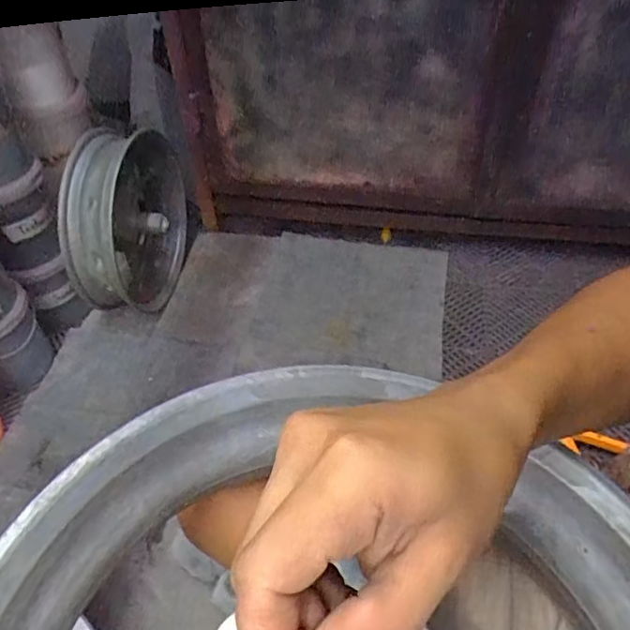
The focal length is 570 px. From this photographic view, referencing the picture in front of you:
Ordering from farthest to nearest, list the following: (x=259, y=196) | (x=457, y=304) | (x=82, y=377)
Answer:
(x=259, y=196), (x=457, y=304), (x=82, y=377)

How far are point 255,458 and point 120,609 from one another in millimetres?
591

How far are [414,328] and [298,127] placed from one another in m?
0.463

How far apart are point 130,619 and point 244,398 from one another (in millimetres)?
626

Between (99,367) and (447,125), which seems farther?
(99,367)

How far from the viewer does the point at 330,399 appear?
0.345 m

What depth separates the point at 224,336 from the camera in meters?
1.167

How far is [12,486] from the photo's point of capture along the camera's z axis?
0.937m

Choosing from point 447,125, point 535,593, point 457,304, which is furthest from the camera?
point 457,304

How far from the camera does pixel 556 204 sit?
1.206 meters

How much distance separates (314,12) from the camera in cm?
87.4

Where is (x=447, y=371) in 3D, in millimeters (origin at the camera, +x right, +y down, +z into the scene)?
(261, 112, 1120)

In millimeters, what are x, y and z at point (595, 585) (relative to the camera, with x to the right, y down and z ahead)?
(156, 150, 316)

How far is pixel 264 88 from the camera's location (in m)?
1.066

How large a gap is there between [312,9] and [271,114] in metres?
0.267

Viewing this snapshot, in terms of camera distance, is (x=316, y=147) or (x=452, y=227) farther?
(x=452, y=227)

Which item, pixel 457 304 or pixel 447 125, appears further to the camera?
pixel 457 304

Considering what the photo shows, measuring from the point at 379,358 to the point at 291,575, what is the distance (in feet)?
3.231

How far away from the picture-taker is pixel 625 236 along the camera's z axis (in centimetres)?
128.0

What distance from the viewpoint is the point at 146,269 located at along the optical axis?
1184 millimetres

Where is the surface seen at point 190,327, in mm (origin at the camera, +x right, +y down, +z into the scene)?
(-254, 26, 1163)

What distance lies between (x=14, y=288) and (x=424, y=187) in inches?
32.28

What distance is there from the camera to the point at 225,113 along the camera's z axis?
116.3 cm
